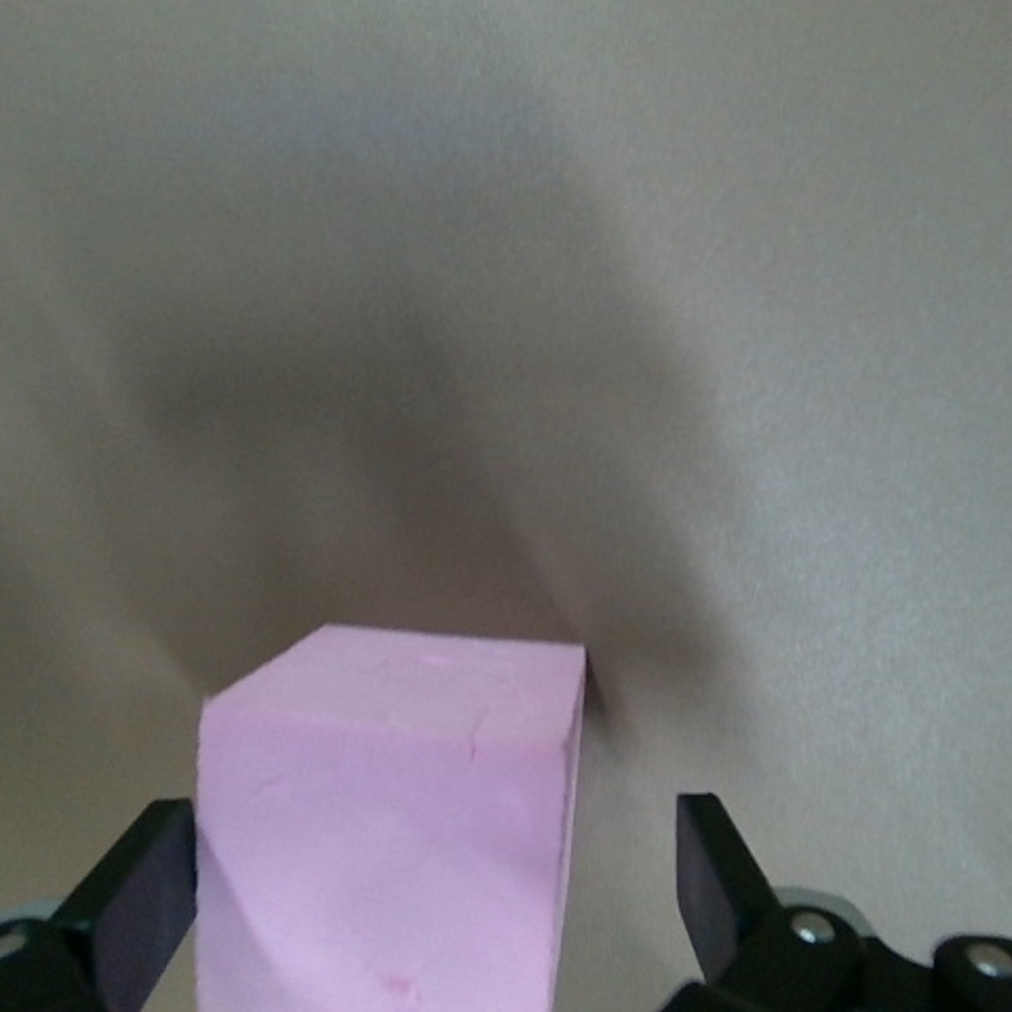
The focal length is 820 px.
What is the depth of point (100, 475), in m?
0.197
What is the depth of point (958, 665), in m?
0.173
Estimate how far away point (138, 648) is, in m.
0.201
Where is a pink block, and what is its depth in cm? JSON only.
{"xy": [386, 774], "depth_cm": 12.8}
